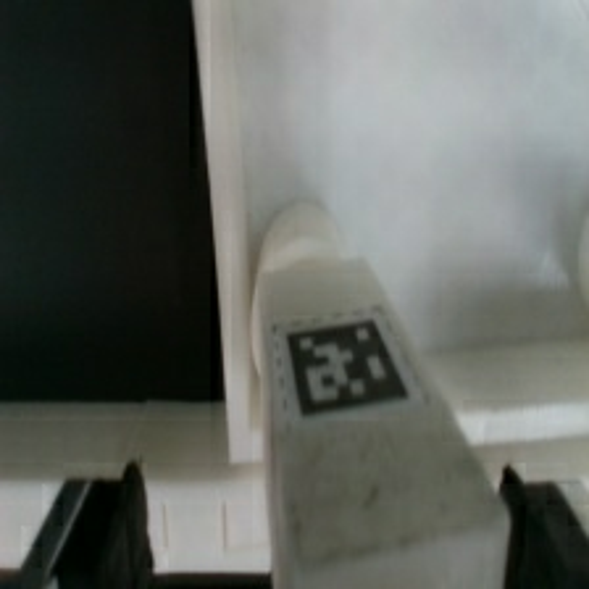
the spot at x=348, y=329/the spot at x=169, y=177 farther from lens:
the spot at x=169, y=177
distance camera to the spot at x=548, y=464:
135 millimeters
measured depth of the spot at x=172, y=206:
145 millimeters
